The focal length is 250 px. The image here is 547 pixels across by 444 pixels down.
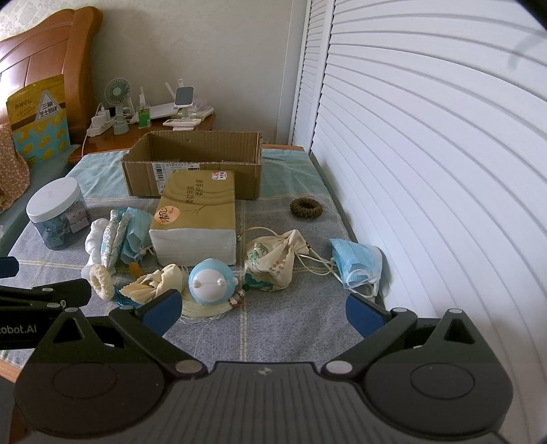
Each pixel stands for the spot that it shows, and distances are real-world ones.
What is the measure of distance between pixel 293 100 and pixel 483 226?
977 mm

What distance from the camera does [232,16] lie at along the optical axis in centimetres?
70.9

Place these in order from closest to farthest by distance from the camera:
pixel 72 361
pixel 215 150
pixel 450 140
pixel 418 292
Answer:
pixel 72 361, pixel 450 140, pixel 418 292, pixel 215 150

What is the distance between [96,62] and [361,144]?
3.690 ft

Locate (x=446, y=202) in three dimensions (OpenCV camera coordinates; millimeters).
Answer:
(158, -29, 180)

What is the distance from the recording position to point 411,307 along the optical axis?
0.225 m

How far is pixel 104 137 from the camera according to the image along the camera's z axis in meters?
0.744

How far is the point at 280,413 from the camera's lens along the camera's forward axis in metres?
0.041

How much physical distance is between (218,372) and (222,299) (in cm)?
18.3

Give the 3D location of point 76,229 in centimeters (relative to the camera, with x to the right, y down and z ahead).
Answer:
(-28.9, -0.9, 31.3)

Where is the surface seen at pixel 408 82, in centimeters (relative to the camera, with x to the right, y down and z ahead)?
(15.7, -16.8, 21.1)

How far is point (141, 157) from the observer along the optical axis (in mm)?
413

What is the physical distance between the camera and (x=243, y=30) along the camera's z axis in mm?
754

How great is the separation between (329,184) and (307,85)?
19.39 inches

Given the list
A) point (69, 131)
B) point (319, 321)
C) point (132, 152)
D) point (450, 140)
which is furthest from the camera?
point (69, 131)

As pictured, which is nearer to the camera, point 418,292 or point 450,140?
point 450,140

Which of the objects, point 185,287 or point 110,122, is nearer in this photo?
point 185,287

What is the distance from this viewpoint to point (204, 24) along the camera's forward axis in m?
0.720

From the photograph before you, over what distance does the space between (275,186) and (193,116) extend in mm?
590

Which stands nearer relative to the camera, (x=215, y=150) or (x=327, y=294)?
(x=327, y=294)

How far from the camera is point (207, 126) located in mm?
830

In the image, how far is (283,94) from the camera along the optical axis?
3.064 ft

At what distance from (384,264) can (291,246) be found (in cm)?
11.8
